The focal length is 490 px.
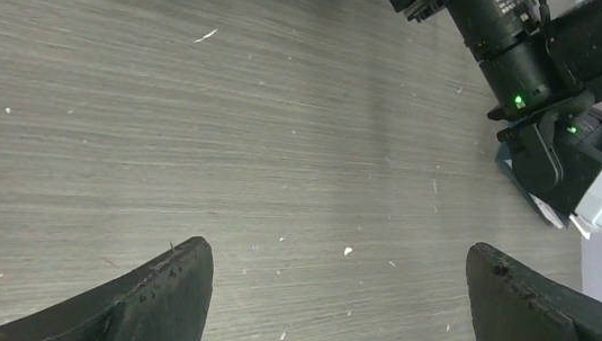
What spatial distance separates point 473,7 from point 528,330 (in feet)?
1.053

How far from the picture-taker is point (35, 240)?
34.0 centimetres

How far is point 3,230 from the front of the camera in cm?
33.0

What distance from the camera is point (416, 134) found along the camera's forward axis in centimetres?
56.3

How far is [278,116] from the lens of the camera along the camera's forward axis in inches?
18.03

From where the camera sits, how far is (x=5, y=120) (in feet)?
1.108

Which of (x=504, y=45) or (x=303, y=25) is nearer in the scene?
(x=504, y=45)

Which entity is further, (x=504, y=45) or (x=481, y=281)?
(x=504, y=45)

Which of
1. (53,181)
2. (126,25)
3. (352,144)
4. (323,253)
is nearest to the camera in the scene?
(53,181)

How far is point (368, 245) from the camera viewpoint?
1.657ft

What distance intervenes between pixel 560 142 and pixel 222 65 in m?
0.284

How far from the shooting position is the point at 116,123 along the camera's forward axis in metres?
0.377

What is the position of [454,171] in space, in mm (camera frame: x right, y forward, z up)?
(193, 597, -1)

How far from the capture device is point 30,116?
0.346 metres

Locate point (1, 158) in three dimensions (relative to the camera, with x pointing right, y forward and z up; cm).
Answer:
(-19.4, 33.4, 0.8)

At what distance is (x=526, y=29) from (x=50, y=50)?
13.54 inches

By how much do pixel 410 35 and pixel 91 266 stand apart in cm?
41.8

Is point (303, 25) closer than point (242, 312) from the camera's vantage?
No

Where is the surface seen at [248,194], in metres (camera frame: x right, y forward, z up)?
(-0.045, 0.432, -0.021)

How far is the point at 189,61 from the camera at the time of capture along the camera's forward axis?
1.360ft

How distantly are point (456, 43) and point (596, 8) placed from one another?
0.307 m

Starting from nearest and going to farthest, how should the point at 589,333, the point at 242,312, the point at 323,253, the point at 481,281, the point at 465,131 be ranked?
the point at 589,333, the point at 481,281, the point at 242,312, the point at 323,253, the point at 465,131

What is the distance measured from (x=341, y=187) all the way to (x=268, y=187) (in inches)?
3.34
